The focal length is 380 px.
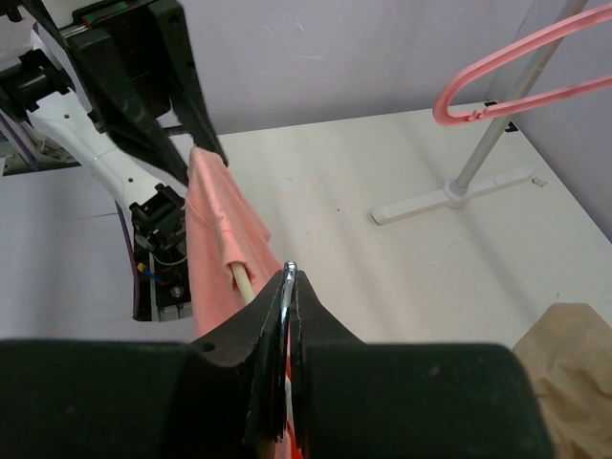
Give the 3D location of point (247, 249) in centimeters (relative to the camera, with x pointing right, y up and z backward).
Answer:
(-3.3, -0.8, -20.9)

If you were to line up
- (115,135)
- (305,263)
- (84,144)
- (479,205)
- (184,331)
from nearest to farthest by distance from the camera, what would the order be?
1. (115,135)
2. (84,144)
3. (184,331)
4. (305,263)
5. (479,205)

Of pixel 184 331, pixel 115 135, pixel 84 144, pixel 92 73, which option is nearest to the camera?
pixel 92 73

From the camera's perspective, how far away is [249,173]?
2.507ft

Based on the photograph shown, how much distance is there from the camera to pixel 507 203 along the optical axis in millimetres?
752

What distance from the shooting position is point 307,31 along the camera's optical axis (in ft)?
2.335

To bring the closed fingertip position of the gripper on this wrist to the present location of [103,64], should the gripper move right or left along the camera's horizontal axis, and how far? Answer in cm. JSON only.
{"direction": "left", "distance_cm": 12.2}

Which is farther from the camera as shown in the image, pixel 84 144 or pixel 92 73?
pixel 84 144

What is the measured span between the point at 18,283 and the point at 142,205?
0.291m

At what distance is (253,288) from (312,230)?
49.5 centimetres

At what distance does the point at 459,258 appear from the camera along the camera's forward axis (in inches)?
26.49

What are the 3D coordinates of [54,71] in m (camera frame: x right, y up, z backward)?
(-0.341, 0.222, -0.500)

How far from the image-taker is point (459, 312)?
0.616 metres

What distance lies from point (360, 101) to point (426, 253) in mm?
415

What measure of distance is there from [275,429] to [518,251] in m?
0.727

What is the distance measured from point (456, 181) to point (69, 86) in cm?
65.7

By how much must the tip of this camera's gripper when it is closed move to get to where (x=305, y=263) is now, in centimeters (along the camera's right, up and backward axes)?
(0.5, -3.3, -50.5)

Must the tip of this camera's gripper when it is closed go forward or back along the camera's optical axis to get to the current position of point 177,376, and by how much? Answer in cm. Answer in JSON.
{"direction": "back", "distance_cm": 11.8}

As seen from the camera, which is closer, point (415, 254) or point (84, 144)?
point (84, 144)

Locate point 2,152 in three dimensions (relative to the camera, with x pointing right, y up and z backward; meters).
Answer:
(-0.622, 0.169, -0.758)

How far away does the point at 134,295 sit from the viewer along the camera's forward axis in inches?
23.63

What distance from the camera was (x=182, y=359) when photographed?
1.28 inches

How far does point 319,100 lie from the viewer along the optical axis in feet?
2.802

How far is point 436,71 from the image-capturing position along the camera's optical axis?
0.859 m

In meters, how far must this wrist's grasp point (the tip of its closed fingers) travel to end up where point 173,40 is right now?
0.206

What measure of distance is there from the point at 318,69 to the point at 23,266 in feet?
2.183

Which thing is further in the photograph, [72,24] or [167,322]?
[167,322]
